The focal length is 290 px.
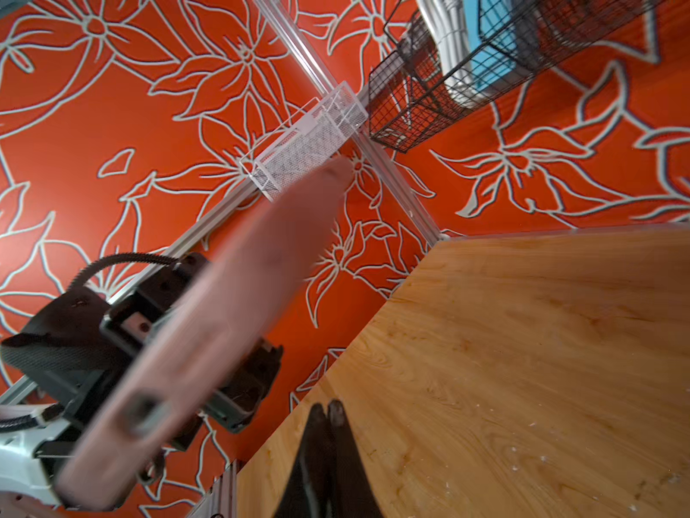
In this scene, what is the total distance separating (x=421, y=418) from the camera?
42.4cm

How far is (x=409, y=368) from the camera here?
513 millimetres

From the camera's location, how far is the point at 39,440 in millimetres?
209

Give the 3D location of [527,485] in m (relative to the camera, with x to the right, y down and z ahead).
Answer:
(0.172, 0.201, 0.292)

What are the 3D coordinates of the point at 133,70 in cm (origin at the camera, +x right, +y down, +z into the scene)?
(-45.2, -37.7, 58.1)

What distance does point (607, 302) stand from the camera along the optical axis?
1.223ft

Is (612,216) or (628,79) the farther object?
(612,216)

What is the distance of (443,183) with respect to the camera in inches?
27.15

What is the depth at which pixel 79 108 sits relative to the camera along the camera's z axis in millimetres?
549

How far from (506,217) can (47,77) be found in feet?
3.15

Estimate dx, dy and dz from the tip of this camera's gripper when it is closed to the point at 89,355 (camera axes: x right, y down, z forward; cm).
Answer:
(-16.8, 1.4, 9.5)

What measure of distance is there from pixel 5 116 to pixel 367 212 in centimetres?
77.3

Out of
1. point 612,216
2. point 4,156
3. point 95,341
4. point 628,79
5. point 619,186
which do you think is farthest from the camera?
point 4,156

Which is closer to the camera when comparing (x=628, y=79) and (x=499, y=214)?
(x=628, y=79)

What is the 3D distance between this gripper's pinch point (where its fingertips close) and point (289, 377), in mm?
676

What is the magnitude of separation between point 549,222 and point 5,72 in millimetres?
1057

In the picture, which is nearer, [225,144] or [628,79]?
[628,79]

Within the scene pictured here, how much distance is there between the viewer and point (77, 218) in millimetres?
553

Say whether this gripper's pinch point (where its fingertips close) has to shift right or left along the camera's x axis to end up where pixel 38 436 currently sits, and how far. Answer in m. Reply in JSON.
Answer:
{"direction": "left", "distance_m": 0.228}

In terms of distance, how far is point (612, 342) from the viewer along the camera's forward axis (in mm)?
337

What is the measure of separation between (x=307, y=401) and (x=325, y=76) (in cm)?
72.1

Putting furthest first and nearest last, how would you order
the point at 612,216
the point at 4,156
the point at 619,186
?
1. the point at 4,156
2. the point at 612,216
3. the point at 619,186

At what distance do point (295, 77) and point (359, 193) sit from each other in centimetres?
31.4

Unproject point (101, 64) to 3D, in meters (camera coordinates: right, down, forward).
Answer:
(-0.506, -0.377, 0.560)

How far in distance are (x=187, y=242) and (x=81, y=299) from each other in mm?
433

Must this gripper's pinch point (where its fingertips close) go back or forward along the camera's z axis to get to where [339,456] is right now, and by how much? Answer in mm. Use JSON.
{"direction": "back", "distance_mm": 24}

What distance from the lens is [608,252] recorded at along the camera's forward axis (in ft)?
1.39
